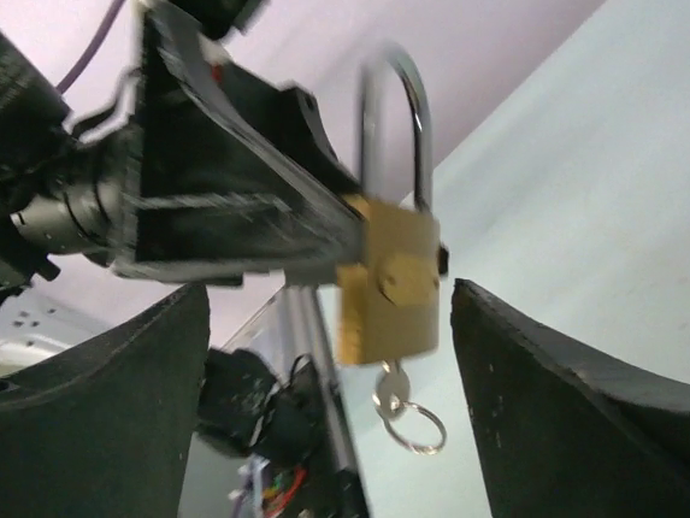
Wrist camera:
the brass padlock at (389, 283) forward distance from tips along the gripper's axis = 0.8 centimeters.
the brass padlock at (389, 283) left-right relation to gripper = Right.
